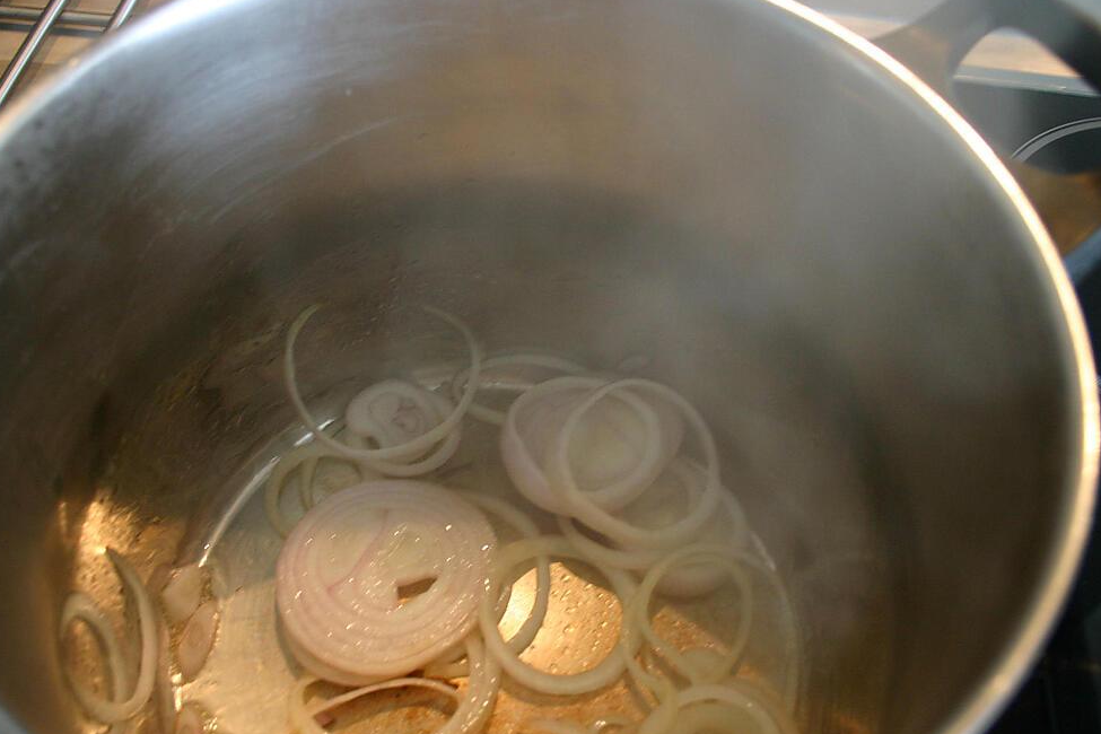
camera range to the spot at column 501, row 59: 10.0 inches.
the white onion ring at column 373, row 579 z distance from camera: 11.1 inches.
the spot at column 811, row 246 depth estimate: 10.4 inches.
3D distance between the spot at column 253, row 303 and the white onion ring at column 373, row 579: 2.8 inches.
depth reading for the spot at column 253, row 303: 11.2 inches.
